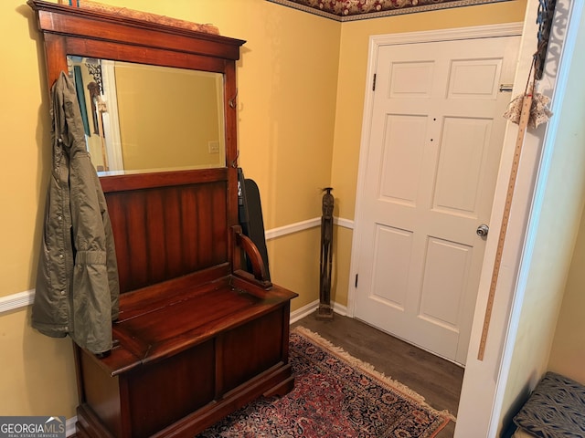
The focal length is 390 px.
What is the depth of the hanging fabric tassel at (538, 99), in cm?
120.4
